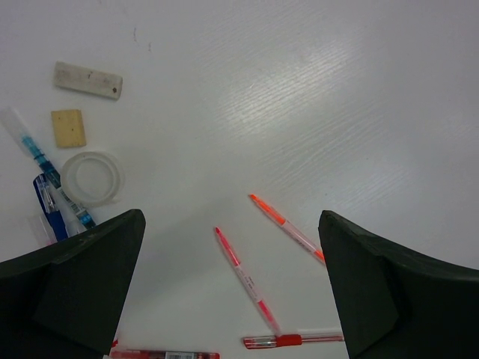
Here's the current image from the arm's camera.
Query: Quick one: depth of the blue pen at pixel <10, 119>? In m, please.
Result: About 0.256 m
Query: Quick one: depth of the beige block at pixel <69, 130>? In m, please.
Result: About 0.255 m
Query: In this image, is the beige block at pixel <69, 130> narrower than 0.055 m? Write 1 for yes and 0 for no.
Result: 1
